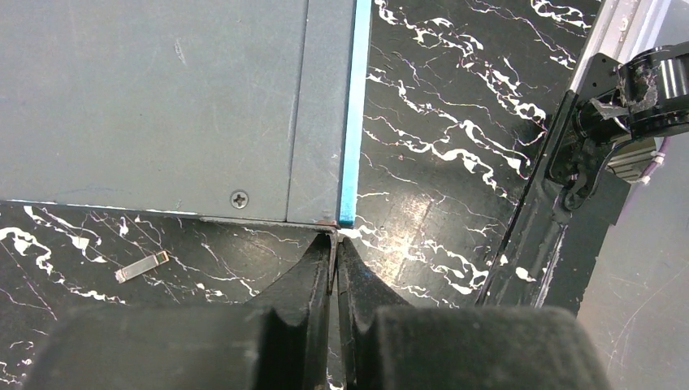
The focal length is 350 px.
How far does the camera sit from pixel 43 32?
0.109 meters

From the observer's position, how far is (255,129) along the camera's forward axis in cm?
10.3

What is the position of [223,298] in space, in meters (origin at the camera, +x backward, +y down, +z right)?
(-0.400, 0.114, -0.132)

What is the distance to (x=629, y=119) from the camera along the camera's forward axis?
0.379 meters

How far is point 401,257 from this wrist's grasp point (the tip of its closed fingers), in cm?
29.5

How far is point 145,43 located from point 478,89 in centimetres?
44.7

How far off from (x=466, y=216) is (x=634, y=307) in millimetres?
252

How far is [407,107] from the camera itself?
453 millimetres

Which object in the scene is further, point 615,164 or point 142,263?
point 615,164

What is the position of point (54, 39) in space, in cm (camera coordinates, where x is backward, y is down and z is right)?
(-10.9, -5.0, -8.9)

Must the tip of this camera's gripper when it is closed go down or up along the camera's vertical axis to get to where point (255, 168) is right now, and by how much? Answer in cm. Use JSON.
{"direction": "up", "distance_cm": 2.6}

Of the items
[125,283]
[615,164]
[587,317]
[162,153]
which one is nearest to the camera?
[162,153]

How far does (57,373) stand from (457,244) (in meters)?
0.444

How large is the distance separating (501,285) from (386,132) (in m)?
0.240

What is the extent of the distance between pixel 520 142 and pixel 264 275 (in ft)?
1.213

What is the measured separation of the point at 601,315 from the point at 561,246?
101 mm

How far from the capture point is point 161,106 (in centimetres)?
10.5

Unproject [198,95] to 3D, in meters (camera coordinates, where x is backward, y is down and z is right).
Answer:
(-0.105, -0.031, -0.042)

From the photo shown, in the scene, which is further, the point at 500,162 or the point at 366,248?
the point at 500,162

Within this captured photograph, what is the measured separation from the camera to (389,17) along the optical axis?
0.466 m

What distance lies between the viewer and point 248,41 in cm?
10.7

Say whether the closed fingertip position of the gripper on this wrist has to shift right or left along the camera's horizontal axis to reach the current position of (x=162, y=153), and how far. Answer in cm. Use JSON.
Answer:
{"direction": "left", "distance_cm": 5.0}

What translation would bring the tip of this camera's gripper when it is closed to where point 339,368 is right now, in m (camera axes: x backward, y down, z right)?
(-0.253, 0.178, 0.004)

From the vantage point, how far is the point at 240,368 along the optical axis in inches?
1.19

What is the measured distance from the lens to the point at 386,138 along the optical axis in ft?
1.459

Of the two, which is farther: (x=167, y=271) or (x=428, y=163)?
(x=428, y=163)

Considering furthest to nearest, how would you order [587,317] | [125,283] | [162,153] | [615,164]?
[615,164] → [587,317] → [125,283] → [162,153]
